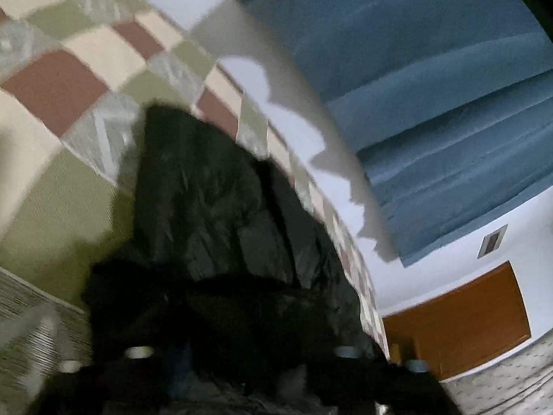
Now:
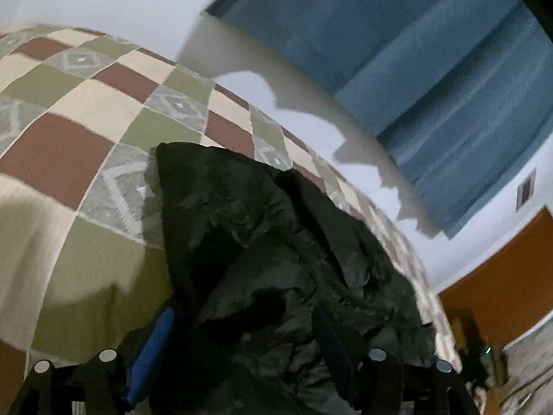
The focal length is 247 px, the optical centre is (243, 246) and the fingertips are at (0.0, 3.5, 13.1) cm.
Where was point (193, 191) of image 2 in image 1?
[175, 147]
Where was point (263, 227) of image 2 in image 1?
[229, 197]
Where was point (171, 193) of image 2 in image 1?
[151, 147]
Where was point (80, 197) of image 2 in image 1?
[68, 128]
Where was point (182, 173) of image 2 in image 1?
[166, 133]
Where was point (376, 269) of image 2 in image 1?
[327, 267]
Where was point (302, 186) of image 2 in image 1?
[274, 178]
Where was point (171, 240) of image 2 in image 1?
[141, 188]
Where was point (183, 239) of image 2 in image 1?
[153, 189]
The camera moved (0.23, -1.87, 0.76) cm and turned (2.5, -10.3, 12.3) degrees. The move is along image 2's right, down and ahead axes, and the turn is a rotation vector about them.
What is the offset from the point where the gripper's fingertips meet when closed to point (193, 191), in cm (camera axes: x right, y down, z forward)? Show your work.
In image 1: (175, 147)
Lens distortion: too large to triangulate
Estimated depth ≈ 19.6 cm
Right of the camera ≈ -4.1 cm
Down from the camera ≈ -4.5 cm
From the fingertips = (right, down, depth) - fingertips = (-4.1, -4.5, 19.6) - (0.0, 3.5, 13.1) = (-4.1, -8.0, 6.5) cm
Between the fingers? no
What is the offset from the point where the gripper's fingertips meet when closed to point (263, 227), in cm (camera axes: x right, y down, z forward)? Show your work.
In image 1: (229, 197)
Lens distortion: small
Without the rotation = (229, 197) rotated by (-2.5, 10.3, -12.3) degrees = (264, 207)
Disparity in y = 207 - 227 = -20 px
Pixels from centre = 207 - 246 = -39 px
Depth = (focal length × move down - pixels from centre × move ahead) / disparity = (247 × (-1.87) - (-39) × 0.76) / (-20) = (-461.89 - (-29.64)) / (-20) = -432.25 / (-20) = 21.6 cm
Right of the camera = (x - centre x) × depth / focal length = (263 - 243) × 21.6 / 247 = 1.7 cm
Down from the camera = (y - centre y) × depth / focal length = (227 - 246) × 21.6 / 247 = -1.7 cm
From the fingertips = (right, down, depth) - fingertips = (1.7, -1.7, 21.6) - (0.0, 3.5, 13.1) = (1.7, -5.2, 8.5) cm
Between the fingers? no
